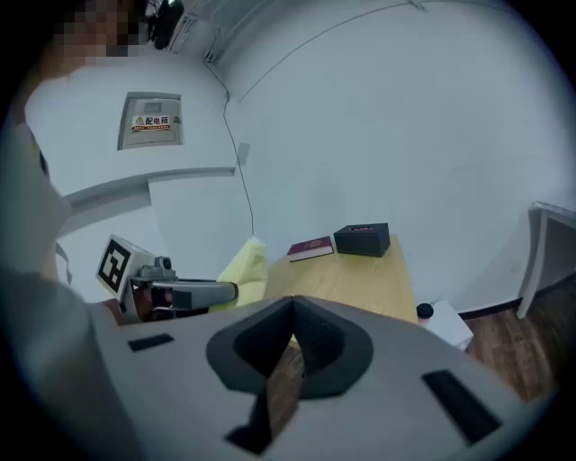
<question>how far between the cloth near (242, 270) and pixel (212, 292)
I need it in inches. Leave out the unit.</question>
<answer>1.8</answer>
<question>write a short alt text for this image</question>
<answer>a wrist camera view of a tabletop with a few items in a plain white room.</answer>
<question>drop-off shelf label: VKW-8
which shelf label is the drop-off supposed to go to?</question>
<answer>it should go to the shelf labelled VKW-8.</answer>
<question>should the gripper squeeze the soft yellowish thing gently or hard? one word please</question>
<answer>gently</answer>
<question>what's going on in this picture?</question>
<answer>a fisheye view from a gripper shows a light wood table with a book and a dark box on it, next to another gripper near something pale yellow, in a white-walled room.</answer>
